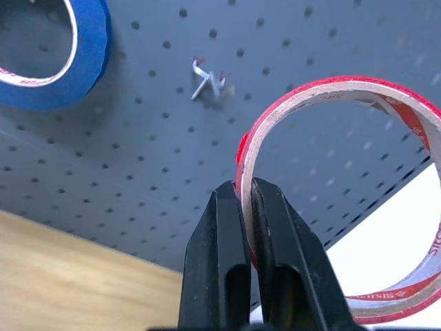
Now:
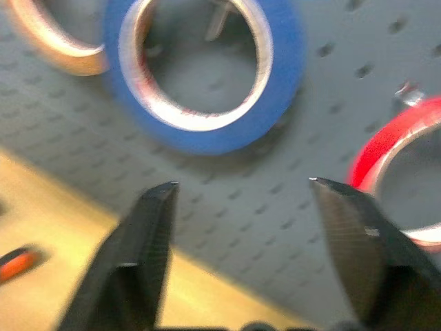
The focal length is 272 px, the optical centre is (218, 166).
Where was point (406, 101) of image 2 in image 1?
[200, 72]
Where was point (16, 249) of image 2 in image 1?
out of view
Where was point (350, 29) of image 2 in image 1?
[152, 10]
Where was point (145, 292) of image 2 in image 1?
on the gripper
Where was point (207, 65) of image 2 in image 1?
[30, 26]
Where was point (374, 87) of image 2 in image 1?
[176, 58]
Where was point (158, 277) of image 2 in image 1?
on the gripper
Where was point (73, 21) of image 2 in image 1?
out of view
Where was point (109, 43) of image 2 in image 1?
out of view
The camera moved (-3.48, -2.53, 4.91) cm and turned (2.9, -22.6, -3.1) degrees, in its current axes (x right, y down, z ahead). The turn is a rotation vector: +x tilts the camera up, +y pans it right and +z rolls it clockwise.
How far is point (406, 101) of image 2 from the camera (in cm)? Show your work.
Match in image 1: (200, 72)
Lens distortion: small
With the camera's turn undone = (200, 72) rotated by (-2.9, 22.6, 3.1) degrees = (315, 85)
Disparity in x = 315 - 406 = -91 px
Pixels from centre = 315 - 218 = 97 px
Depth = (focal length * move right - pixels from centre * move ahead) / disparity = (272 * (-3.48) - 97 * 4.91) / (-91) = (-946.56 - 476.27) / (-91) = -1422.83 / (-91) = 15.6 cm
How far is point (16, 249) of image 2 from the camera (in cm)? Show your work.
Match in image 1: out of view, so can't triangulate
Estimated depth ~ 21.1 cm
